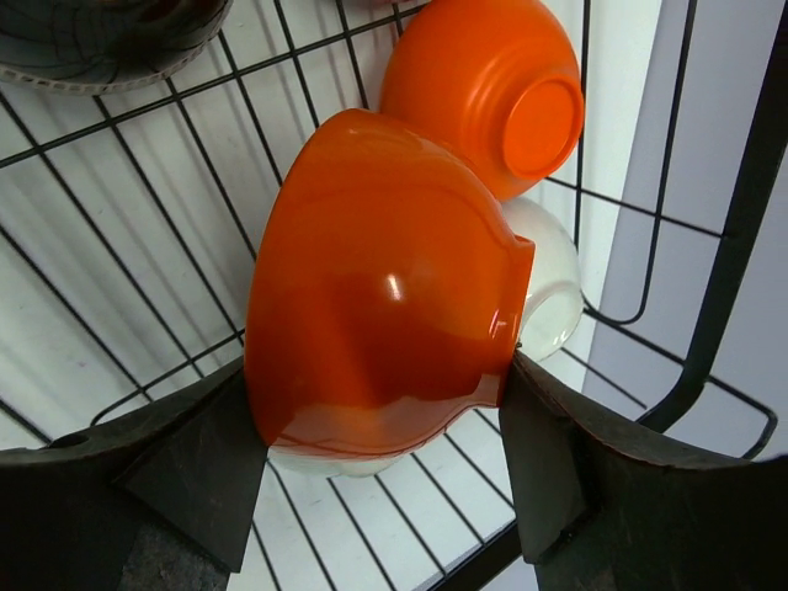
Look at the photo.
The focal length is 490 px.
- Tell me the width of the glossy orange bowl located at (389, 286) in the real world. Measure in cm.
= 6.6
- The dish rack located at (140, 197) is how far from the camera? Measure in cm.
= 21.7
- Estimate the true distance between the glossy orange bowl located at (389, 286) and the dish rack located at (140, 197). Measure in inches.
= 6.5
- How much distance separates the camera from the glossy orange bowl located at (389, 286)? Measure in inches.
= 4.3
